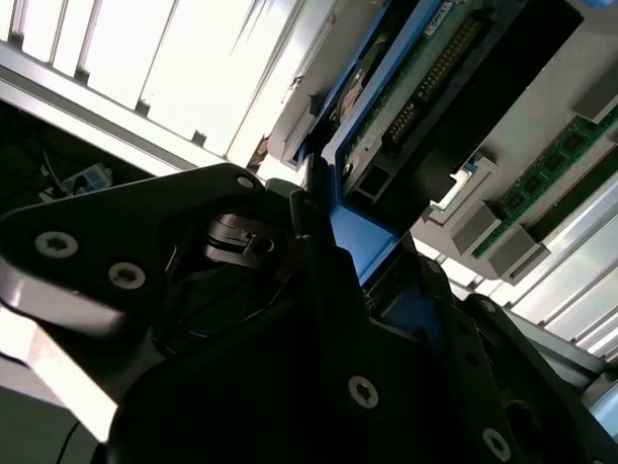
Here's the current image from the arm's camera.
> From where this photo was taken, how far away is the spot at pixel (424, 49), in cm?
Maybe 11.1 centimetres.
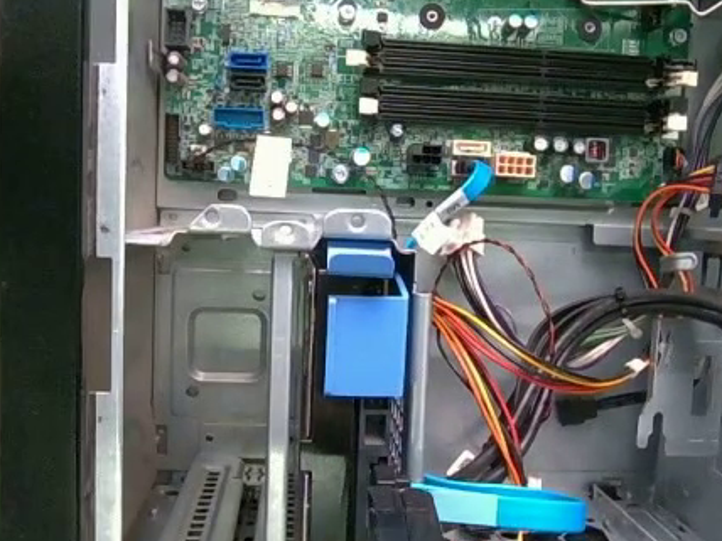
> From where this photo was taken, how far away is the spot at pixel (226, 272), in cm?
Maybe 31.8 centimetres.
